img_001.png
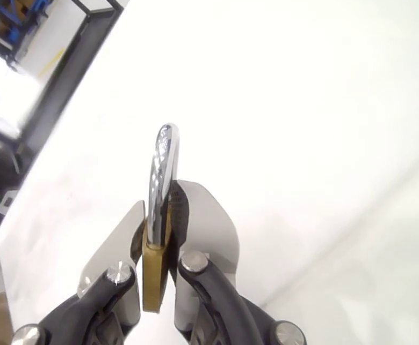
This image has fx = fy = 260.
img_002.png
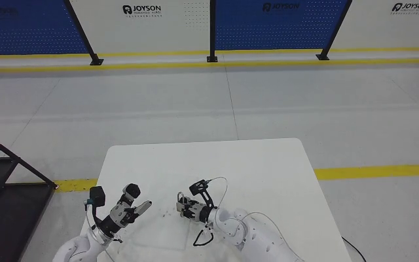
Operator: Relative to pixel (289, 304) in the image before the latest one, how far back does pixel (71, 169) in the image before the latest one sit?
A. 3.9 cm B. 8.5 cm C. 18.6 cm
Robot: C.
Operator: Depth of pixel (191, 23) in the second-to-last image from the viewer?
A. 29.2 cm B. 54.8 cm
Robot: A.
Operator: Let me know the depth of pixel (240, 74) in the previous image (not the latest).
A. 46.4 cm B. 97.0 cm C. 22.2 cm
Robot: C.
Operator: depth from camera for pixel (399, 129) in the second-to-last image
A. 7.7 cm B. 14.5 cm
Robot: B.
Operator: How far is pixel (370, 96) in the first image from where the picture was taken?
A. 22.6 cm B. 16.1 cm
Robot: B.
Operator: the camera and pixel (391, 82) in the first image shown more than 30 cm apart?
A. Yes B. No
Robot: B.
